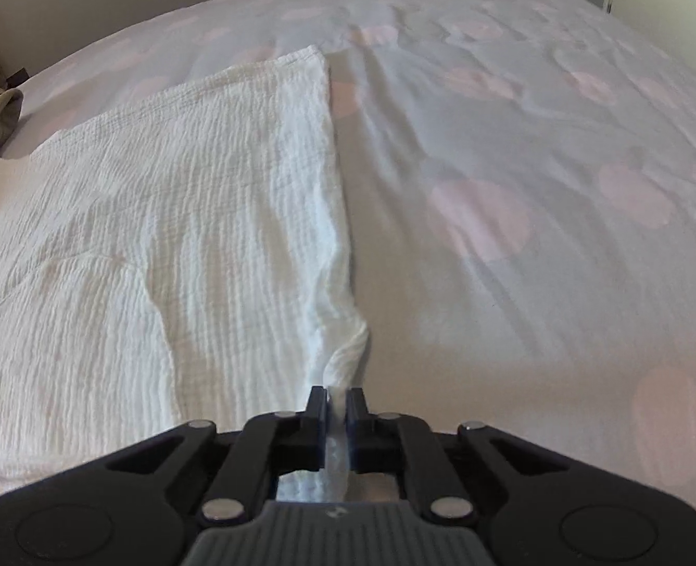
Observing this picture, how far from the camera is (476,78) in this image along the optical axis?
346 mm

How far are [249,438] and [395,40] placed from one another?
1.561 feet

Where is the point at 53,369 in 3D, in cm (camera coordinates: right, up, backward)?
(-19.5, -5.5, -19.9)

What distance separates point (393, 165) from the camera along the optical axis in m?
0.274

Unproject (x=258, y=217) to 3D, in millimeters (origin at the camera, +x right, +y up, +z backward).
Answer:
(-59, 44, -254)

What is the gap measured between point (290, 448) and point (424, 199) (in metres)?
0.202

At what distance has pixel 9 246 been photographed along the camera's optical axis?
0.271 metres

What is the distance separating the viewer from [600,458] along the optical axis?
0.152 m

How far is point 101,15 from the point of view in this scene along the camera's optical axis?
39.76 inches

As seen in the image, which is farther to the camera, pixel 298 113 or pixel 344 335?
pixel 298 113

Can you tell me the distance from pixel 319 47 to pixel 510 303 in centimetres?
38.5

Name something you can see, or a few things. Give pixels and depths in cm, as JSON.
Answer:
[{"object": "bed", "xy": [527, 171], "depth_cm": 26.6}]

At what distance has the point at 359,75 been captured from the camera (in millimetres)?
357

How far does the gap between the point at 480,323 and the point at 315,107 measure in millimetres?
225

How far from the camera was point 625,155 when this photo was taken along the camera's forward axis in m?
0.277

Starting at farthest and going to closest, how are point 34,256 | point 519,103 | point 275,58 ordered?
point 275,58, point 519,103, point 34,256

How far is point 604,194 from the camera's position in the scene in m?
0.250

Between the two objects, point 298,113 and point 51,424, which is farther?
point 298,113
